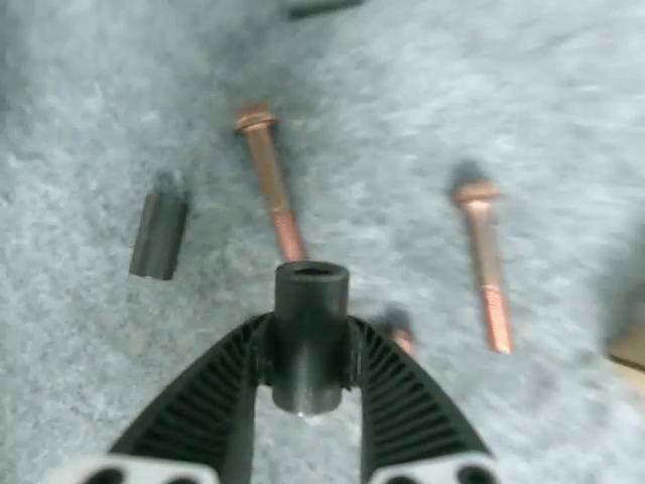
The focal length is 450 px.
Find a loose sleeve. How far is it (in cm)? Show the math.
Position in the image: (159, 235)
Edge pixels: (150, 278), (174, 175)
Size in the image = √((174 - 150)² + (278 - 175)²) = 106 px
Physical size ≈ 4.7 cm
Distance = focal length · physical size / size in the image = 450 · 4.7 / 106 = 20.0 cm
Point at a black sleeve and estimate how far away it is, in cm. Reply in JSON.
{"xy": [310, 304], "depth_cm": 11.4}
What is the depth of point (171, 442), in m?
0.080
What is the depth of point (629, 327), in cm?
19.7
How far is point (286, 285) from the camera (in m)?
0.115
